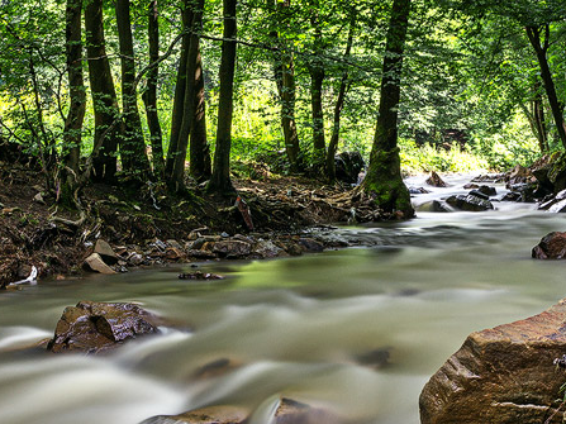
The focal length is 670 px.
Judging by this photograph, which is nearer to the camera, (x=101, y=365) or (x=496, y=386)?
(x=496, y=386)

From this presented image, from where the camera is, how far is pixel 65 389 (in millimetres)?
4848

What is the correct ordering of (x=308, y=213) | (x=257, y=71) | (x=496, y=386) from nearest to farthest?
(x=496, y=386) → (x=308, y=213) → (x=257, y=71)

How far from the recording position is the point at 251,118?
863 inches

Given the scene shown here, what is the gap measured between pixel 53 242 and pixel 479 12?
756cm

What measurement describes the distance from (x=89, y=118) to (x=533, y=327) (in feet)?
38.9

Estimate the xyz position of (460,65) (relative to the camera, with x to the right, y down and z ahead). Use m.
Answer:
(3.59, -2.97, 13.07)

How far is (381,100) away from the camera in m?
13.8

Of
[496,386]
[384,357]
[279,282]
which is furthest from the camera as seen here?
[279,282]

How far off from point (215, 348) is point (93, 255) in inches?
141

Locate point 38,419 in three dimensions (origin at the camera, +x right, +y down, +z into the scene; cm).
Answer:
(-151, 130, 447)

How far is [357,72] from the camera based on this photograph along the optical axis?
418 inches

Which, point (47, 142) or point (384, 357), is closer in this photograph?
point (384, 357)

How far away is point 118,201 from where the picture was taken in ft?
33.1

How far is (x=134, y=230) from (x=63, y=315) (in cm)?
406

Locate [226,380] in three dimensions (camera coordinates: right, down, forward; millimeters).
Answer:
(-381, 1179, 4827)

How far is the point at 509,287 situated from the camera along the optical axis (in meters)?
6.95

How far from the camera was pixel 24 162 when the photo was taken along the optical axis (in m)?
10.5

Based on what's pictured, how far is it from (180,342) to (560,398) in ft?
10.9

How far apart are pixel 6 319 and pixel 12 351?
857 millimetres

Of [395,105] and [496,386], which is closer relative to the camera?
[496,386]

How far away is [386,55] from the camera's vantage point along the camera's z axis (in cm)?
1003

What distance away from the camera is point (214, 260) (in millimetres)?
9449
